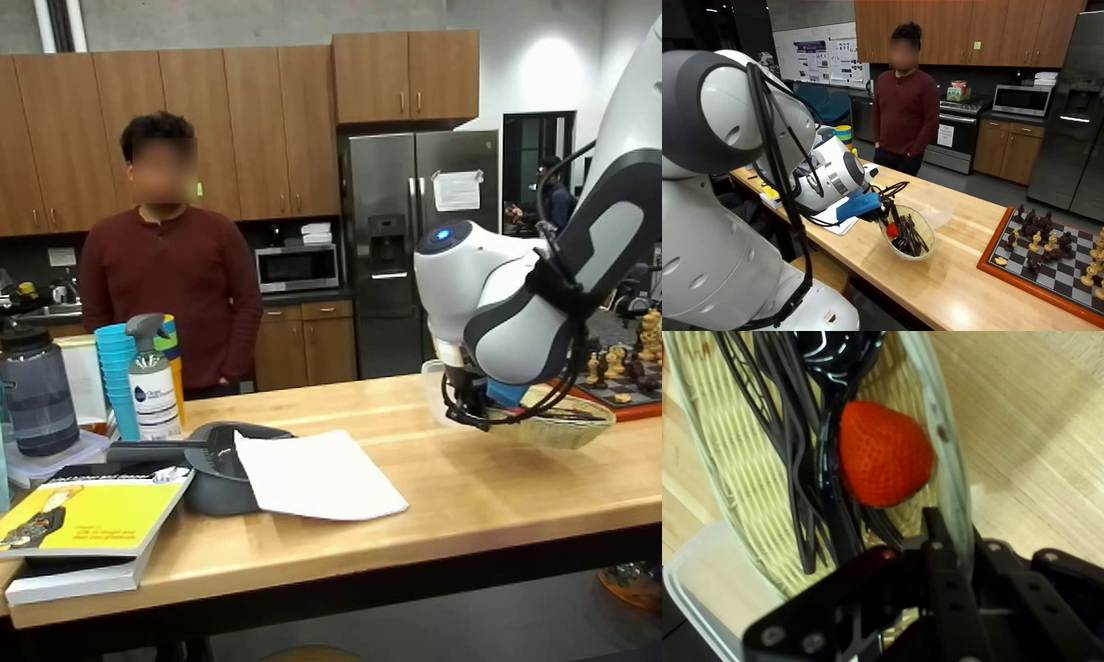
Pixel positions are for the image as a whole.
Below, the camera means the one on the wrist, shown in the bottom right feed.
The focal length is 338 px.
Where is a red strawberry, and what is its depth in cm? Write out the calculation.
Location: (887, 455)
Edges: (884, 508), (888, 408)
Apparent span = √((888 − 884)² + (508 − 408)²) = 100 px
True span ≈ 4.8 cm
Distance = focal length × true span / apparent span = 338 × 4.8 / 100 = 16.2 cm
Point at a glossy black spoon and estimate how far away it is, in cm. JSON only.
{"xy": [827, 450], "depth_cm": 16.9}
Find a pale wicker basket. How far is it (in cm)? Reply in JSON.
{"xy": [735, 464], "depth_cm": 21.8}
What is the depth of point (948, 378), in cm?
21.0
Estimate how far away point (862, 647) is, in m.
0.107
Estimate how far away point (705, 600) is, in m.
0.504
